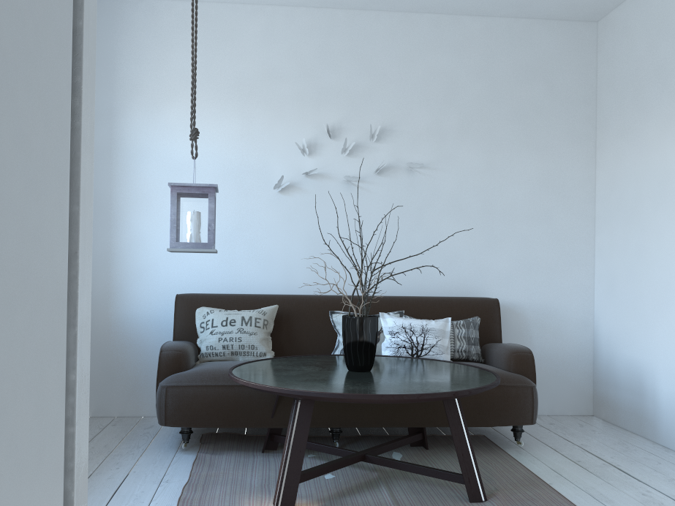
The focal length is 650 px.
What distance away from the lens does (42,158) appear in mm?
564

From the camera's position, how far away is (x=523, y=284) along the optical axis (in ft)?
15.1

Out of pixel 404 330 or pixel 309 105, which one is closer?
pixel 404 330

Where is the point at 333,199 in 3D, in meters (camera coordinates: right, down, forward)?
(-0.03, -0.37, 4.48)

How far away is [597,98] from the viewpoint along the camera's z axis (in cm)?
470

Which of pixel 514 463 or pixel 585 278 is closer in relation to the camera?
pixel 514 463

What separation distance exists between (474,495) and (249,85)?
9.84 feet

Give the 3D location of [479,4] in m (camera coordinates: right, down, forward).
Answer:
(0.96, -1.68, 4.45)

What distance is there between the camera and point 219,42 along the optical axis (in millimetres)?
4436

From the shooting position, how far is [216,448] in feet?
11.4

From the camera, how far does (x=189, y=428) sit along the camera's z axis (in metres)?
3.50

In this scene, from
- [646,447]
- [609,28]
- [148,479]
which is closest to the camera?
[148,479]

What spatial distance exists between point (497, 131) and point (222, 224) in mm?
2033

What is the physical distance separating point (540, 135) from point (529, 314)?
1273 mm

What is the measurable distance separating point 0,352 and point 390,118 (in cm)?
423

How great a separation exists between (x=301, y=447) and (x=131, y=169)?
8.14 ft

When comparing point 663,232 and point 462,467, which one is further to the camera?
point 663,232

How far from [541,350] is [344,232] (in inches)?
64.0

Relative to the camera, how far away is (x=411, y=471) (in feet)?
9.72

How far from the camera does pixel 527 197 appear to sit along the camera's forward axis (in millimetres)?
4625

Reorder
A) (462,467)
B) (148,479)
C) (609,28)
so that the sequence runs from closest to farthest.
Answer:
(462,467) < (148,479) < (609,28)

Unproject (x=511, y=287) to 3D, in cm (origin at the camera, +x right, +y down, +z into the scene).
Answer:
(123, 24, 459)

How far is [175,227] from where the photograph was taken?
302 centimetres
